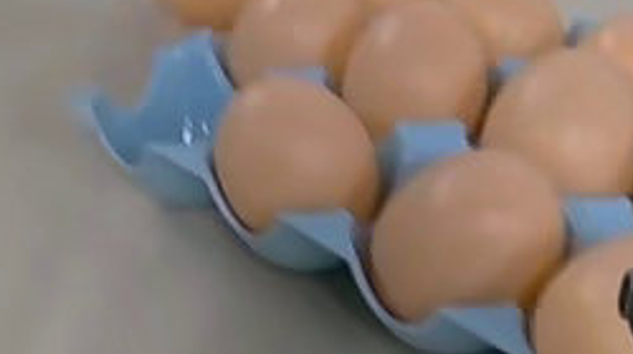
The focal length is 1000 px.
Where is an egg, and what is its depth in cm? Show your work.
Location: (469, 233)
Edge pixels: (370, 245), (563, 222)
Apparent size = √((563 - 370)² + (245 - 222)²) = 194 px
Real size ≈ 4.3 cm
Distance from the camera = focal length × real size / apparent size = 1000 × 4.3 / 194 = 22.2 cm
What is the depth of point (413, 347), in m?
0.25
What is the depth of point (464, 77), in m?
0.28
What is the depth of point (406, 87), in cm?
27.4
